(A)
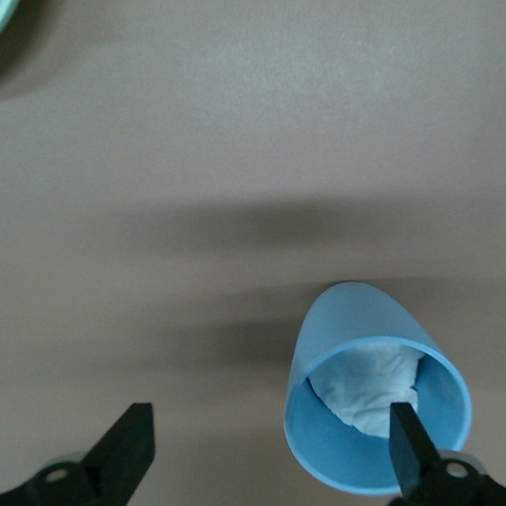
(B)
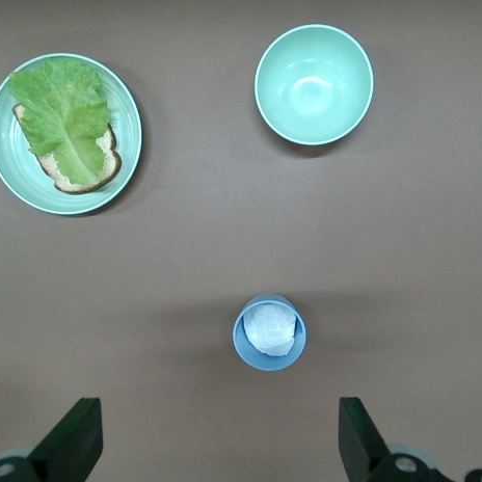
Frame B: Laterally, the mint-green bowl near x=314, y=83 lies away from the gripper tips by 9.3 centimeters to the right.
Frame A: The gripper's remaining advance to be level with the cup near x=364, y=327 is 1.8 centimeters.
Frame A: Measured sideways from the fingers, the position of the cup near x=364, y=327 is 3.9 centimeters to the right.
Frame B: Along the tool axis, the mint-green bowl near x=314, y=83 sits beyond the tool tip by 35.8 centimeters.
